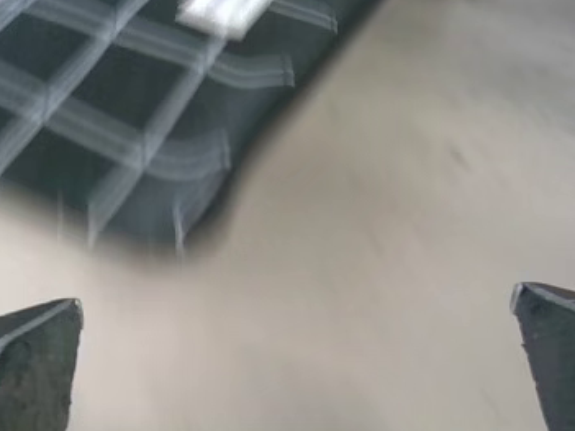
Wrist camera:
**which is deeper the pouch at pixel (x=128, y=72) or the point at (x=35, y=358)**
pouch at pixel (x=128, y=72)

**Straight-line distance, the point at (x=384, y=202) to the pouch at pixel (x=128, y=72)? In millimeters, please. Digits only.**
85

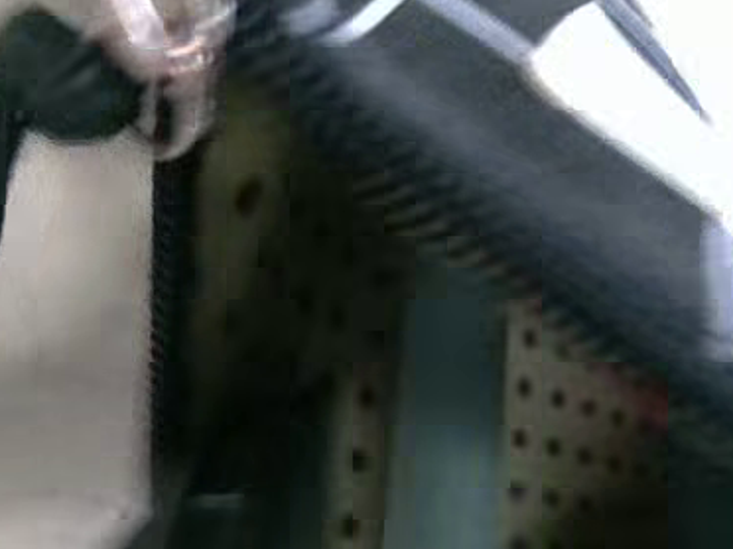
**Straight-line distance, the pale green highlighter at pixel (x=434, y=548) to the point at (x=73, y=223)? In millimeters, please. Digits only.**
62

